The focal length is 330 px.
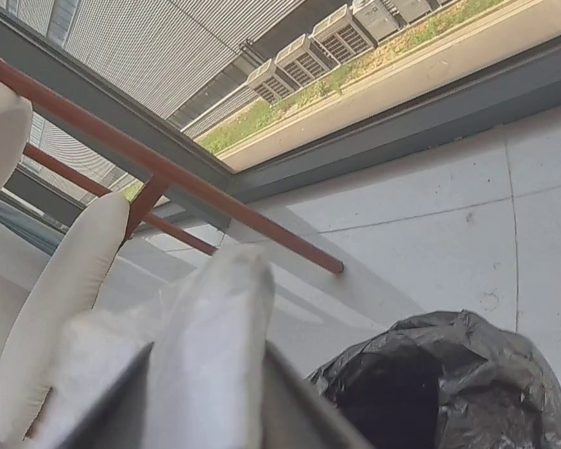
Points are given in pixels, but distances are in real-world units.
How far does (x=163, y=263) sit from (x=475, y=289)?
1137mm

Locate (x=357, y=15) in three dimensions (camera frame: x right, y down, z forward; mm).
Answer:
(148, -350, 511)

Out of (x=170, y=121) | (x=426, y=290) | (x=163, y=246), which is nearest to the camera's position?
(x=426, y=290)

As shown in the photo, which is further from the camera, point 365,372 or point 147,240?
point 147,240

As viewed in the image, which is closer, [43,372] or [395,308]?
[43,372]

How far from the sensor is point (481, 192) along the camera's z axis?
518 mm

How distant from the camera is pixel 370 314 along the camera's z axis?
571mm

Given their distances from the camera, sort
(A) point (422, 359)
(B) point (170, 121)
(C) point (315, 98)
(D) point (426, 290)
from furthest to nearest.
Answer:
(B) point (170, 121) > (C) point (315, 98) > (D) point (426, 290) > (A) point (422, 359)

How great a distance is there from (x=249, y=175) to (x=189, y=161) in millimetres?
197

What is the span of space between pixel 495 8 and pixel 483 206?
1.019ft

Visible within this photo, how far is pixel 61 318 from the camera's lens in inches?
12.64

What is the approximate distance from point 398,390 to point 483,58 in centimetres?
54.5

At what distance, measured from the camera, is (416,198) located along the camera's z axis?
611 mm

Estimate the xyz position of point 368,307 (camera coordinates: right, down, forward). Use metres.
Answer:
(0.153, 0.142, 0.580)

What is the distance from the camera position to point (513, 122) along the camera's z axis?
0.51m

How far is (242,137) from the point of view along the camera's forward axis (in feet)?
2.99

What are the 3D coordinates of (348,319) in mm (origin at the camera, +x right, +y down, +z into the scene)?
(123, 168, 598)

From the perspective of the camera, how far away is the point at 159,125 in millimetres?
918

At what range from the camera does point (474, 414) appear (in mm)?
200

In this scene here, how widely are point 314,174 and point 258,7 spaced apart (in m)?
0.40

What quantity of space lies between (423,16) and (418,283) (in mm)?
430

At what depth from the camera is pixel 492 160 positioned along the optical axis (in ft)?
1.71

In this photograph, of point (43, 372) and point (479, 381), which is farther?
point (43, 372)
